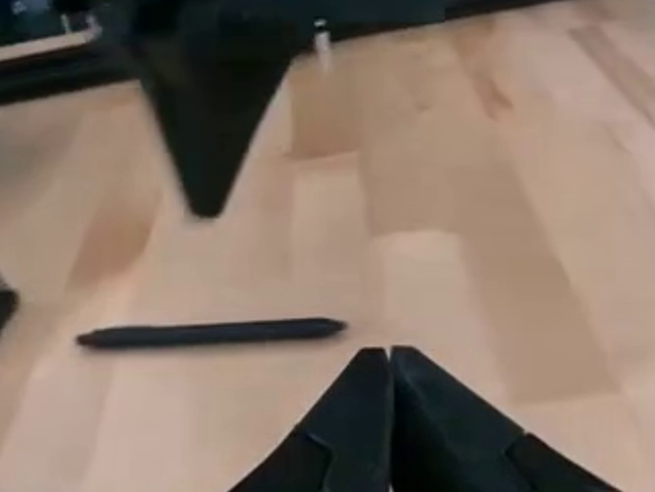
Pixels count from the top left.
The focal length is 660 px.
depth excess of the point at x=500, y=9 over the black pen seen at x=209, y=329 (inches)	10.8
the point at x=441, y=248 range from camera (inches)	14.6
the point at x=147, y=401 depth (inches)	12.6
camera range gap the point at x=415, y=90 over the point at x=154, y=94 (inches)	10.6
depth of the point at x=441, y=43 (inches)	23.0
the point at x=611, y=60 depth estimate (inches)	20.1
